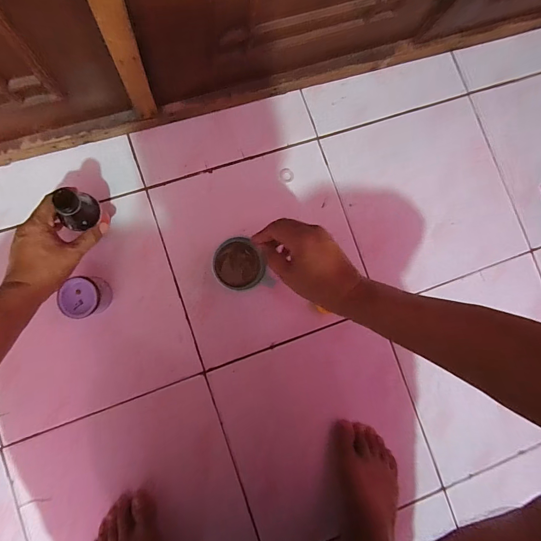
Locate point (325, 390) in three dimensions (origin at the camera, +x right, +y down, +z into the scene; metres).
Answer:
(0.085, 0.191, 0.565)

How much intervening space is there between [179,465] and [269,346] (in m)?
0.221

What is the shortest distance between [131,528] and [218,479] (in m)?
0.131

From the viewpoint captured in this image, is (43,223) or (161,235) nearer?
(43,223)

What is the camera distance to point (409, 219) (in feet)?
1.929

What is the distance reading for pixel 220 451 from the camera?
1.696 feet

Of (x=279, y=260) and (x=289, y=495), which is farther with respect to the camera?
(x=289, y=495)

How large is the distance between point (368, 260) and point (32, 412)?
565mm

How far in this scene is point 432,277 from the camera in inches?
23.27

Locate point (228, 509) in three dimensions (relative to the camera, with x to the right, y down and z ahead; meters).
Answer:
(-0.066, 0.353, 0.517)

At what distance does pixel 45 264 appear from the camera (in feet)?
1.129

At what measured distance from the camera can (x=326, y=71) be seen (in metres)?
0.547

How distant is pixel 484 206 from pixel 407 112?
21.5cm

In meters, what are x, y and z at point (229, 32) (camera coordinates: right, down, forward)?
(-0.050, -0.290, 0.383)

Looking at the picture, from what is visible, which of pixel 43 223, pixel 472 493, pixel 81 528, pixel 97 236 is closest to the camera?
pixel 43 223

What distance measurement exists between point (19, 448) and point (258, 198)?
50.7 cm

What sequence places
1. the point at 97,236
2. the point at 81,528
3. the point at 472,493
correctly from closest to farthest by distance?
the point at 97,236
the point at 81,528
the point at 472,493

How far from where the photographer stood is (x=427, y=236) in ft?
1.948

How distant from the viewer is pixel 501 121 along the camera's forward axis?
0.644 m

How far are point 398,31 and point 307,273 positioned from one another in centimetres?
43.7

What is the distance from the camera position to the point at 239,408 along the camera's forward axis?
0.530 metres

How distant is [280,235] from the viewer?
384 millimetres
